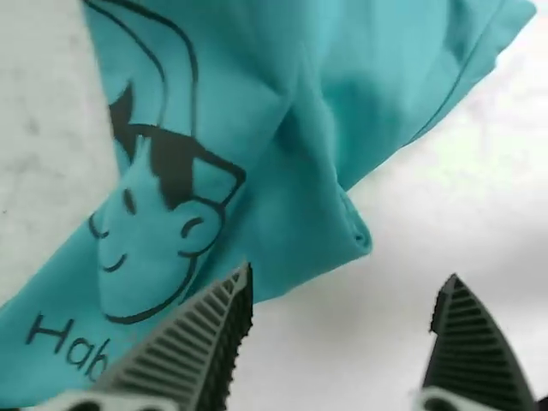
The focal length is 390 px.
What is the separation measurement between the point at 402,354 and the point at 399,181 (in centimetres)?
9.5

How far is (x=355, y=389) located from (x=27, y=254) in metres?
0.19

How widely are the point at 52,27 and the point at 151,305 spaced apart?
0.13 m

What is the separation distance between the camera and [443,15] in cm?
15.2

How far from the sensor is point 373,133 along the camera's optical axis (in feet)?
0.53

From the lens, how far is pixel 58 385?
0.19 meters

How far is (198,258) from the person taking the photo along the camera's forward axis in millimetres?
173

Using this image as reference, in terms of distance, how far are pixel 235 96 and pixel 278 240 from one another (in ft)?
0.22

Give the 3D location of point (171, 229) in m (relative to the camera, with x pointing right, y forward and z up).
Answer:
(-0.045, 0.167, -0.010)

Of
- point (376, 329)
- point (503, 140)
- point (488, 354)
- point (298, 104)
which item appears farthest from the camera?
point (376, 329)

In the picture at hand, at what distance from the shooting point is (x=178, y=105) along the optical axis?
0.504 feet

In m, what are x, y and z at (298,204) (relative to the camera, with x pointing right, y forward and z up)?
(0.010, 0.168, 0.001)

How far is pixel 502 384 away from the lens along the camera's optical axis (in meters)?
0.08

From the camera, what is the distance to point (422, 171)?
0.18m

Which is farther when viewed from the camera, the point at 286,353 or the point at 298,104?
the point at 286,353

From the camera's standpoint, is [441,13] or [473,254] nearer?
[441,13]

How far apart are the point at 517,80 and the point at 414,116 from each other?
5.0cm

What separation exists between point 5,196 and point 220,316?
0.15 metres

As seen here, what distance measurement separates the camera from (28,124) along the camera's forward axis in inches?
7.03

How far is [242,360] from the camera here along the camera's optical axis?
0.21 metres

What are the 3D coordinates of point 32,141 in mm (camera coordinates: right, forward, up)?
(-113, 181, 30)

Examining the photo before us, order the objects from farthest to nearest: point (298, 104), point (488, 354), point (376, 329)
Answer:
point (376, 329)
point (298, 104)
point (488, 354)

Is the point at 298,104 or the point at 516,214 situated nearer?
the point at 298,104
